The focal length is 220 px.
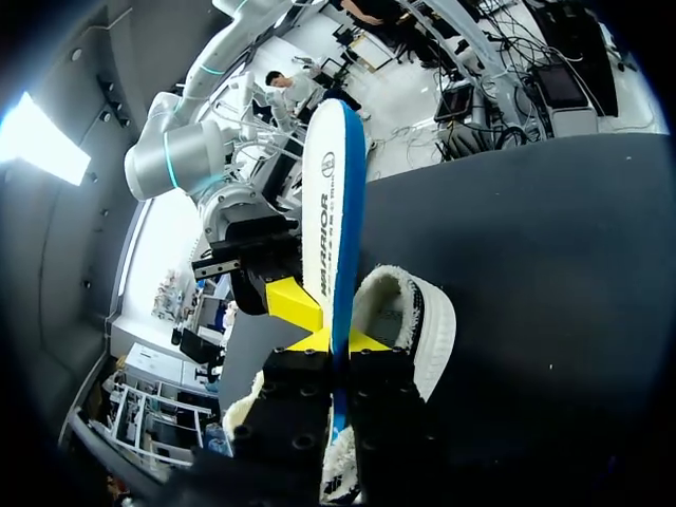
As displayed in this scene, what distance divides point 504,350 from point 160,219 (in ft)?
15.693

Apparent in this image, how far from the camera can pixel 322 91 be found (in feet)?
7.360

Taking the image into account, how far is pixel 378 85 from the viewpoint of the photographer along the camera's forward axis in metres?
2.690

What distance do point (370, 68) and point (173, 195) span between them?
448.0cm

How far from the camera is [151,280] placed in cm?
314.5

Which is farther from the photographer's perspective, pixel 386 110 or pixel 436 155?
pixel 386 110

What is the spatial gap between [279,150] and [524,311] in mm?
1513

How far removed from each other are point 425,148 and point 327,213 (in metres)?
1.583

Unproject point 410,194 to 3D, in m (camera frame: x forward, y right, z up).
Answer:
(0.232, 0.077, 0.059)

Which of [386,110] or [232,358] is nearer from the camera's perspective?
[232,358]

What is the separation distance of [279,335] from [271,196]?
3.391ft

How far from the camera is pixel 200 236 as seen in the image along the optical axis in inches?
145.66

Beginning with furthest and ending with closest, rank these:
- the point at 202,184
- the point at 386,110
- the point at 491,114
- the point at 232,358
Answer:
the point at 386,110 → the point at 491,114 → the point at 232,358 → the point at 202,184

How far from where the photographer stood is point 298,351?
3.59 inches

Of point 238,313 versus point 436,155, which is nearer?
point 238,313

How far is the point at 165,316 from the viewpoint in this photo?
129.03 inches

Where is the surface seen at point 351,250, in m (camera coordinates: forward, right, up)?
(0.091, 0.004, -0.001)

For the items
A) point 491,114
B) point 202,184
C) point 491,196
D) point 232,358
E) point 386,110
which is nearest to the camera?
point 491,196

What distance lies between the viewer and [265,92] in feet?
4.287

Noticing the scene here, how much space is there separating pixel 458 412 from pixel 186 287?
4651 mm

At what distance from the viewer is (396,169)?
1.557m

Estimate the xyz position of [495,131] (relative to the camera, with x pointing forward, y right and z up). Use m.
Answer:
(0.725, 0.705, 0.532)

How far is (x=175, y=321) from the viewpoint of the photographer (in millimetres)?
3398
